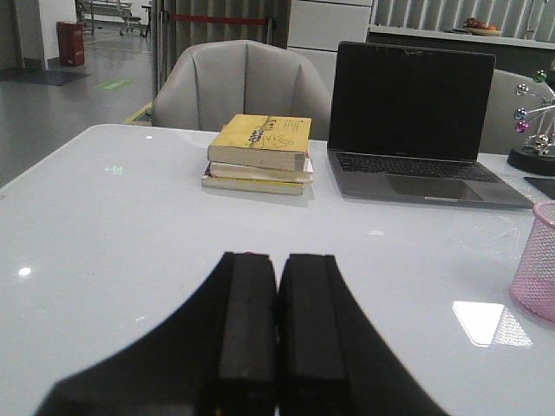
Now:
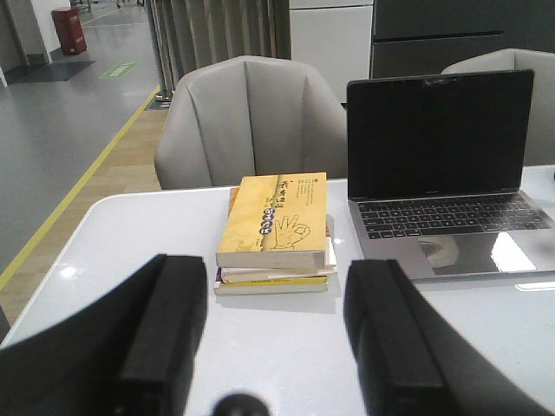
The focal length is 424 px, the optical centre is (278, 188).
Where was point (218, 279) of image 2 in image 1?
[206, 173]
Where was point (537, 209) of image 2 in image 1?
[489, 172]
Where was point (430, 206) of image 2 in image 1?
[398, 161]
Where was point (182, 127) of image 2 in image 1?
[182, 87]
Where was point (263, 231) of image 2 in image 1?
[252, 140]
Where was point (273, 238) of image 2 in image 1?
[261, 143]
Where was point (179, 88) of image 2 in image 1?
[184, 56]
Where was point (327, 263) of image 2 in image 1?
[305, 170]
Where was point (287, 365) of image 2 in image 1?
[262, 228]
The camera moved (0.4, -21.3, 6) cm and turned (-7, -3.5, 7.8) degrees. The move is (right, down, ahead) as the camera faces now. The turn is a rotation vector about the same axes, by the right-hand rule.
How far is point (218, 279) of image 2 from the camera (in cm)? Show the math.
Same point in image 1: (206, 173)
Lens distortion: small
Corrected for the turn = (206, 173) rotated by (7, 3.5, -7.8) degrees = (227, 129)
Parallax in y = 129 - 279 = -150 px
Pixels from centre = 129 - 188 = -59 px
Depth = (focal length * move down - pixels from centre * move ahead) / parallax = (424 * (-21.3) - (-59) * 6) / (-150) = (-9031.2 - (-354)) / (-150) = -8677.2 / (-150) = 57.8 cm
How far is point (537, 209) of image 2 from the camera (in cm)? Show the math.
Same point in image 1: (489, 172)
Lens distortion: small
Corrected for the turn = (489, 172) rotated by (7, 3.5, -7.8) degrees = (518, 86)
Parallax in y = 86 - 209 = -123 px
Pixels from centre = 86 - 188 = -102 px
Depth = (focal length * move down - pixels from centre * move ahead) / parallax = (424 * (-21.3) - (-102) * 6) / (-123) = (-9031.2 - (-612)) / (-123) = -8419.2 / (-123) = 68.4 cm
